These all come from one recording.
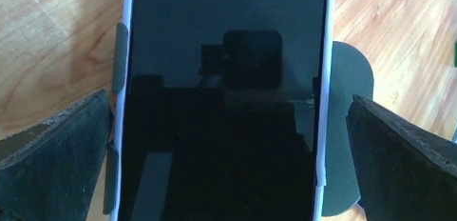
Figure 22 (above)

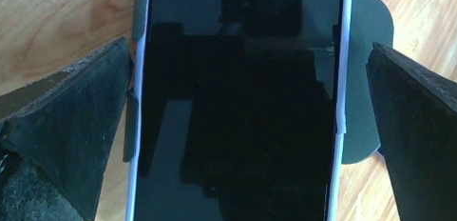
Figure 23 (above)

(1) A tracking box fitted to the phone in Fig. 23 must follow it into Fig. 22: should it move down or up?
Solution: down
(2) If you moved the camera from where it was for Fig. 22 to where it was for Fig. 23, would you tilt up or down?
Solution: down
